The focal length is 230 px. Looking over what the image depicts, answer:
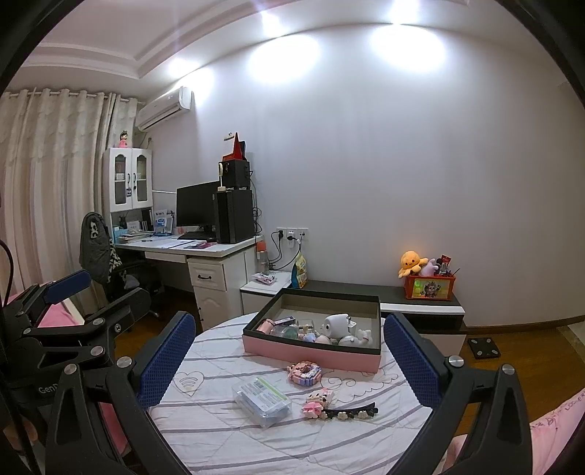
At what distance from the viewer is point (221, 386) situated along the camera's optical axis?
0.33 metres

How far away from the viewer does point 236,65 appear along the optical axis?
1.52m

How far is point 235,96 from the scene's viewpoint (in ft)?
5.23

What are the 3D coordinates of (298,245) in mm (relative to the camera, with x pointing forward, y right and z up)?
(1658, 79, 36)

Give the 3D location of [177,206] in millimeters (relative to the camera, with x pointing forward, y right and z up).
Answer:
(1857, -1007, 401)

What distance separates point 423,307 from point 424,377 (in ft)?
4.30

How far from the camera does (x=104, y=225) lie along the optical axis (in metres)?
1.39

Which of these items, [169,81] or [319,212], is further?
[169,81]

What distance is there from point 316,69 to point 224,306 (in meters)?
1.86

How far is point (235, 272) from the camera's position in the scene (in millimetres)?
1431

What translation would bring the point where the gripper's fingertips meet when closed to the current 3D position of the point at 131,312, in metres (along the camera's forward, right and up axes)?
(-0.019, -0.097, -0.001)

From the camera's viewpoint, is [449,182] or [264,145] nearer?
[449,182]

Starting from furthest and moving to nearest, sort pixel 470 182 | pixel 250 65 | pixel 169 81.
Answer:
pixel 169 81 > pixel 250 65 > pixel 470 182

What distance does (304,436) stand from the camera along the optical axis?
23.7 cm

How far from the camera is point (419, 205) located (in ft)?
4.24

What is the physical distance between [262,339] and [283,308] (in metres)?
0.21

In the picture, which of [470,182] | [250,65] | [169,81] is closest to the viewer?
[470,182]

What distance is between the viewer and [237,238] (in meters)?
1.53

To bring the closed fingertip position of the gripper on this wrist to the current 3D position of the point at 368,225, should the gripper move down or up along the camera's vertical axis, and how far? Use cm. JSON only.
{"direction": "up", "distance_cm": 20.5}

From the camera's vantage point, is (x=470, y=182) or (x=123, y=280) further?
(x=123, y=280)

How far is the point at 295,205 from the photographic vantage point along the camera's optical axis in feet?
5.28

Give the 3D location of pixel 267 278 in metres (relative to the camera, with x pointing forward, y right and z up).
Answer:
(1.535, -0.144, -0.191)

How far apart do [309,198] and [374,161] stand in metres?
0.53

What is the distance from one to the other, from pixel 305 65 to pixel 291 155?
803 mm

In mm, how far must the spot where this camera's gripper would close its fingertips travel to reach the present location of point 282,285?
1387

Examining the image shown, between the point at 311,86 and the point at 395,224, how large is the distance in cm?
118.7

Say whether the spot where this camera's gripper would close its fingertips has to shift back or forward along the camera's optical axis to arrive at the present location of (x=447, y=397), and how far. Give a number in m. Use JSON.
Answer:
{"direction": "back", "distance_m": 0.082}
